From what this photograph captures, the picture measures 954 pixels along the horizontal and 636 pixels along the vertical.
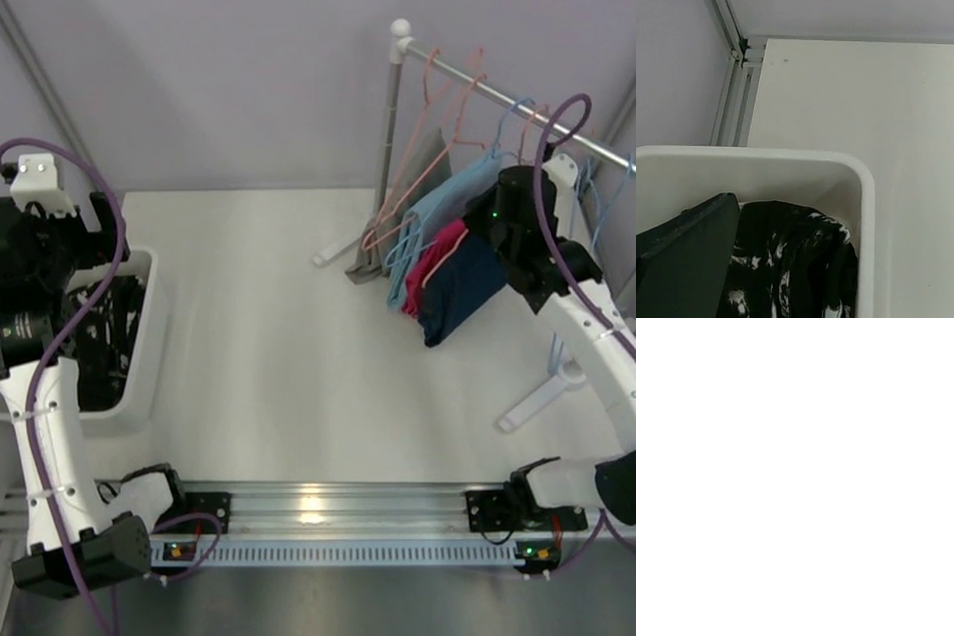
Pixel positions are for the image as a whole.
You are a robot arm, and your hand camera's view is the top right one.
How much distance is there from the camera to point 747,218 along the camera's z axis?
433mm

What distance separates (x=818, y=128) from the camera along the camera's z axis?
60.7cm

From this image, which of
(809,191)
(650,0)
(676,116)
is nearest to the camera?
(809,191)

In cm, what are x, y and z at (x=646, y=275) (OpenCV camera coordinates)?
(-3.2, 2.5, 9.1)

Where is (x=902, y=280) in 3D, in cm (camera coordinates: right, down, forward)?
(13.7, 15.5, 49.1)

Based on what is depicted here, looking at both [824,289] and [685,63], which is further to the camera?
[685,63]

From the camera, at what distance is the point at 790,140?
606mm

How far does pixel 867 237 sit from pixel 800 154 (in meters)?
0.109

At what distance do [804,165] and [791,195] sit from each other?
69mm

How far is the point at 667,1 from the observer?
0.523m

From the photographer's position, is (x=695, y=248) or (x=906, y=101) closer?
(x=695, y=248)

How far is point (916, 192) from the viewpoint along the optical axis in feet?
1.767

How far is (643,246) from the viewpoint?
9.8 centimetres

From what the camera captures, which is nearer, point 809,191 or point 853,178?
point 853,178

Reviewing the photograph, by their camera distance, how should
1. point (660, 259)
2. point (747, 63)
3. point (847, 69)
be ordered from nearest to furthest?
1. point (660, 259)
2. point (847, 69)
3. point (747, 63)

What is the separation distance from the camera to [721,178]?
45.7 cm

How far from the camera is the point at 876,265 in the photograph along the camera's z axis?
504 millimetres

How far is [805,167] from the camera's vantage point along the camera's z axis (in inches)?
16.14

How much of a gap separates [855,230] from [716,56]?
1.371ft

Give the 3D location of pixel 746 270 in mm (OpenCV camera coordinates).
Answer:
(-51, 119, 429)

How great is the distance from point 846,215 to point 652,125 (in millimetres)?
267

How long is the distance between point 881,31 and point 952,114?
19.7cm

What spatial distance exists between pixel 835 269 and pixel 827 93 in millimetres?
356
